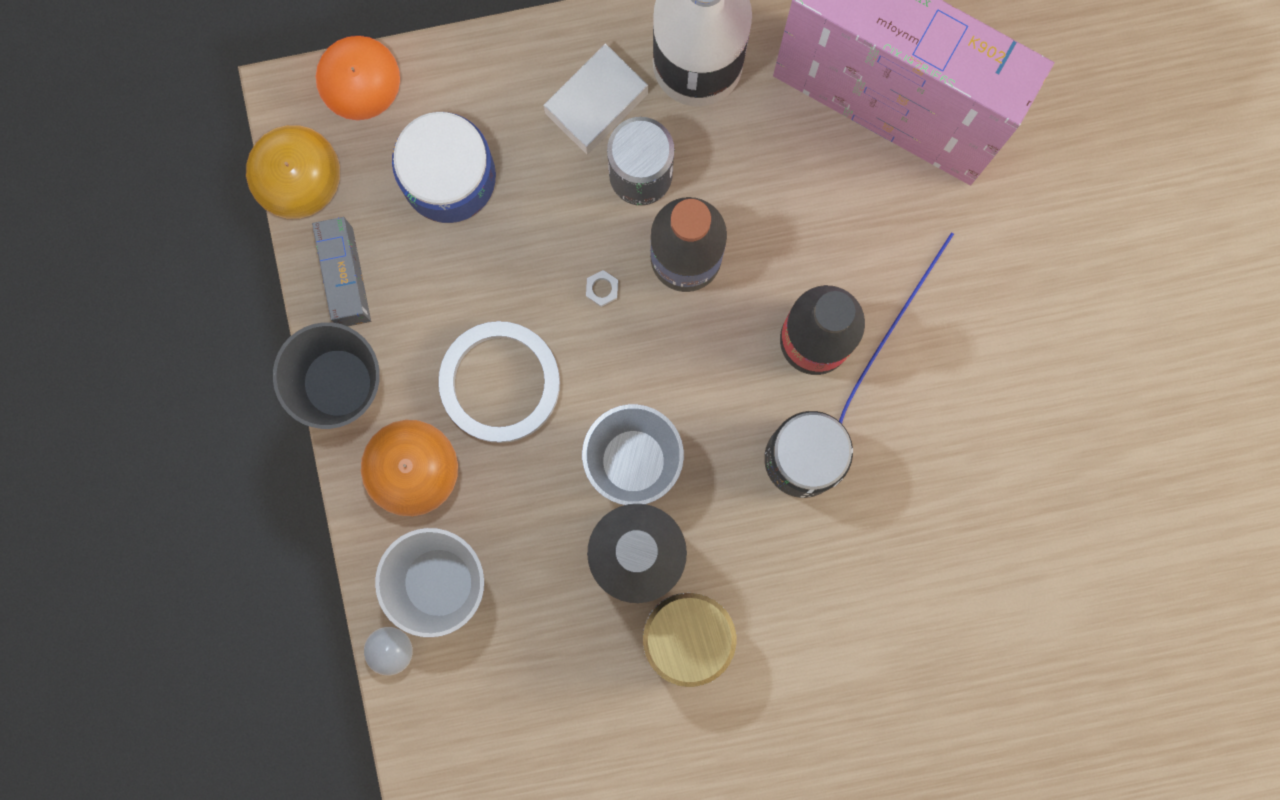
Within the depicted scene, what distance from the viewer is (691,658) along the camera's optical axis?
2130mm

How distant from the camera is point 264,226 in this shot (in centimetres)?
296.2

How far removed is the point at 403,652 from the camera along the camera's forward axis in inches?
86.86

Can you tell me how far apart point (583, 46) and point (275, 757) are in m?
1.002

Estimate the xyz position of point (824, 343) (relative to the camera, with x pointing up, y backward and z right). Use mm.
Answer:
(44, -2089, 142)

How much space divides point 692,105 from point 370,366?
34.8 cm

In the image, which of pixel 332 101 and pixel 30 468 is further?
pixel 30 468

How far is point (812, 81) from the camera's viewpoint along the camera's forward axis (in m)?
2.208

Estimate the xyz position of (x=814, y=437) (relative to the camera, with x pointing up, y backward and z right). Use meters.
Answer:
(-0.029, -2.114, 0.136)

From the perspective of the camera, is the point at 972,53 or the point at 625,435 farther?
the point at 625,435

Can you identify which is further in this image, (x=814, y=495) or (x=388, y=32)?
(x=388, y=32)

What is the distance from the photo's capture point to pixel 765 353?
2.257 m

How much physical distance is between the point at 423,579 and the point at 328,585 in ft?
2.342

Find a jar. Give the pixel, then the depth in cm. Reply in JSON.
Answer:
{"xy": [808, 454], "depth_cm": 211.3}

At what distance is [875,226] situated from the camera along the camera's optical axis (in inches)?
89.17

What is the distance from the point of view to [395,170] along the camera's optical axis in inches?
85.86

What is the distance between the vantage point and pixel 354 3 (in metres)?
2.979

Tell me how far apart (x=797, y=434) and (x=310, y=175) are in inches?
17.79
